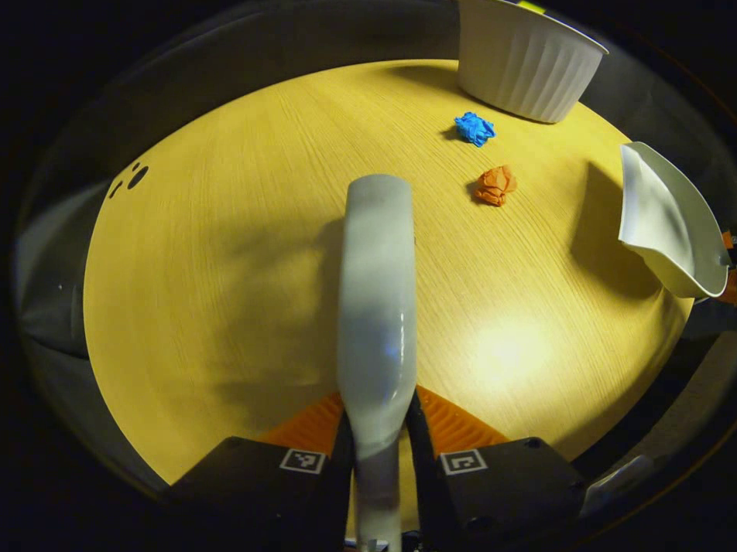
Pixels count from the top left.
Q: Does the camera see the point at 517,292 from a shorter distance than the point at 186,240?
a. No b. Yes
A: b
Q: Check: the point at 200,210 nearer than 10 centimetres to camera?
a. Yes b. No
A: b
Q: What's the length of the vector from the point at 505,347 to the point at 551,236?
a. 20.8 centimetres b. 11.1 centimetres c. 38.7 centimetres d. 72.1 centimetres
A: b
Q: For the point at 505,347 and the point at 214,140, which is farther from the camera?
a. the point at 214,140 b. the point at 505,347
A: a
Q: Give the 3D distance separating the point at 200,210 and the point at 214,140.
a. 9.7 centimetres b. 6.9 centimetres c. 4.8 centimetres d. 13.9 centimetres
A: d
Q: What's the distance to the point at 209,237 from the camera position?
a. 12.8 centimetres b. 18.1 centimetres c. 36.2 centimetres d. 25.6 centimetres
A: b
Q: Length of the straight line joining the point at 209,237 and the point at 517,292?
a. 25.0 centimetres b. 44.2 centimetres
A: a
